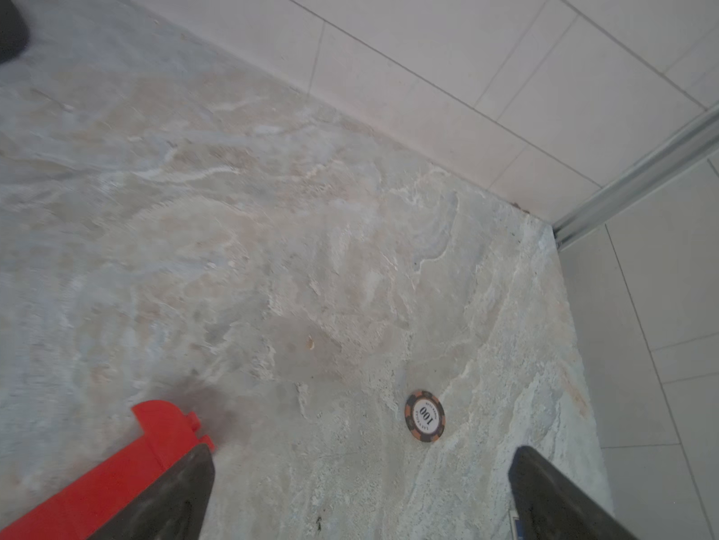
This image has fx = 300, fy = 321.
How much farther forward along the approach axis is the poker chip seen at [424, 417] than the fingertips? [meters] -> 0.131
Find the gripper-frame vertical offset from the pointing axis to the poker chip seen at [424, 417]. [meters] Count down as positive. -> 0.131
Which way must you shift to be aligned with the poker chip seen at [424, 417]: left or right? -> right
